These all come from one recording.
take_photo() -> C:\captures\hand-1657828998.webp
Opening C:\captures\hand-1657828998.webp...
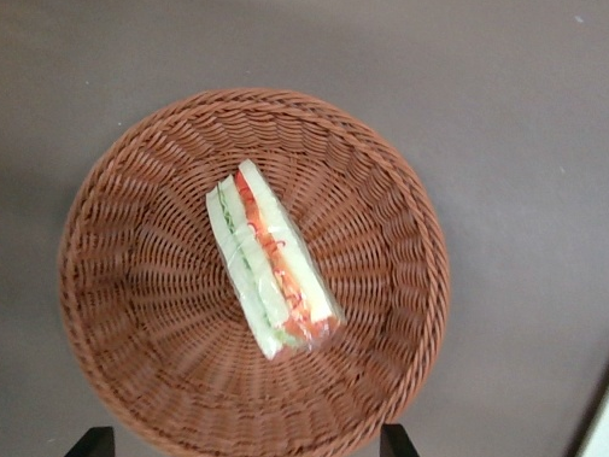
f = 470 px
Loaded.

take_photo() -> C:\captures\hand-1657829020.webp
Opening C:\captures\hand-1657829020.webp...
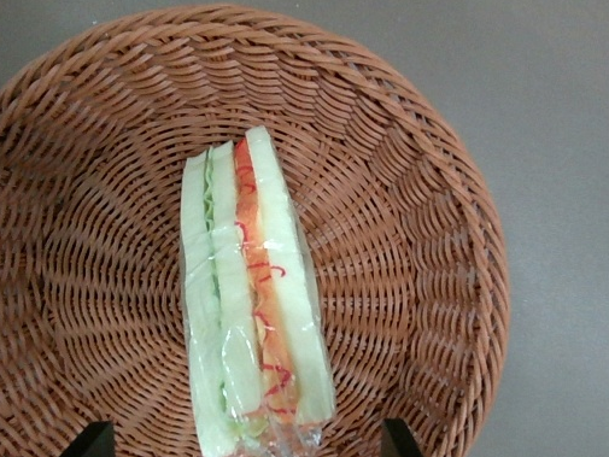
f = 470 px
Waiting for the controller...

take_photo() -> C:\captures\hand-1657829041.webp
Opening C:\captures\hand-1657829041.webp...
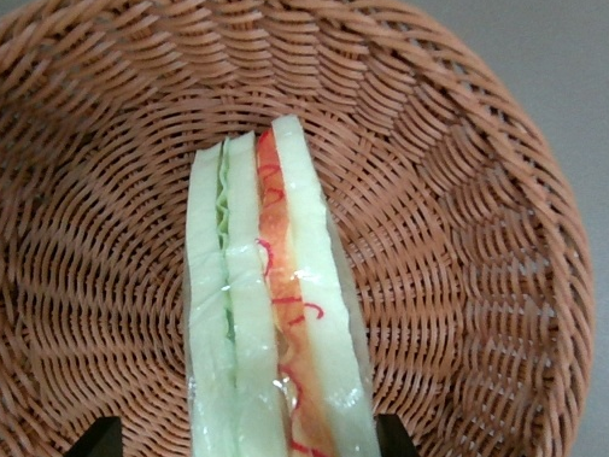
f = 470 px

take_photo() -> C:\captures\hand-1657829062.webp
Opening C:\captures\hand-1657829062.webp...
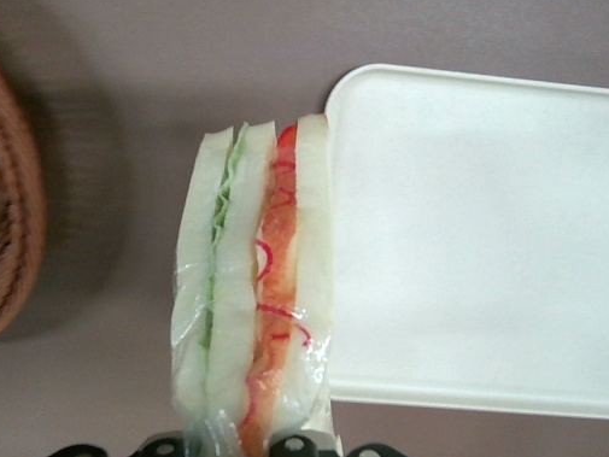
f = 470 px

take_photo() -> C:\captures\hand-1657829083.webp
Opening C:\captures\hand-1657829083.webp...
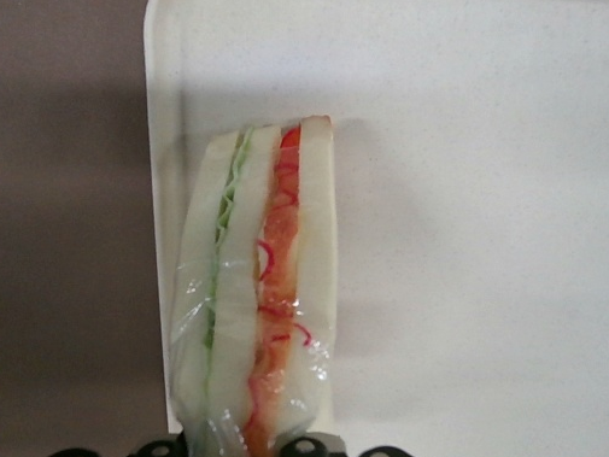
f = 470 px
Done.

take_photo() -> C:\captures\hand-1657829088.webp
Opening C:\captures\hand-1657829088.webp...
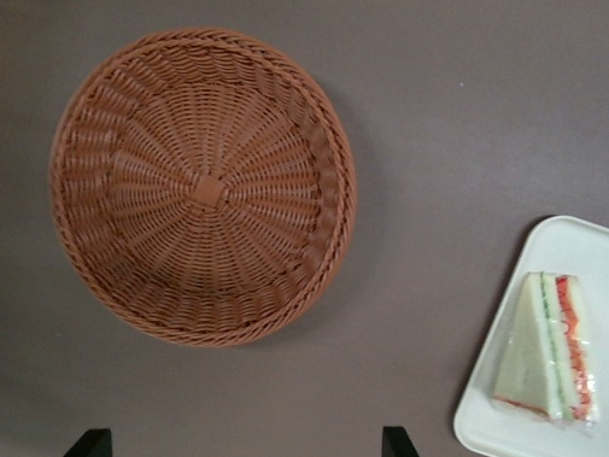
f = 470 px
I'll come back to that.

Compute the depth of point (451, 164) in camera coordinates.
46.8 cm
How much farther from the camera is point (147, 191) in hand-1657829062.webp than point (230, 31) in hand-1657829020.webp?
12.9 cm
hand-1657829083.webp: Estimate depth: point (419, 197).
20.7 cm
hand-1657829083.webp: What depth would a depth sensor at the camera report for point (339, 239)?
21.5 cm
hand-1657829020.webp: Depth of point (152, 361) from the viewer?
27.6 cm
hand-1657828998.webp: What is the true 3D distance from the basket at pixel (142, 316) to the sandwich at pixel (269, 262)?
16.4 cm
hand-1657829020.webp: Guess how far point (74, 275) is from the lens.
27.4 cm
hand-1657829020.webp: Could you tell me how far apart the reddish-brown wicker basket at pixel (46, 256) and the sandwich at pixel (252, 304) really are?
16.5 cm
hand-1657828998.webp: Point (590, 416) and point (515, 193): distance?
21.0 cm
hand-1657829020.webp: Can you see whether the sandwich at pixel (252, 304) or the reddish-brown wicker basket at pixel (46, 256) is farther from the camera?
the reddish-brown wicker basket
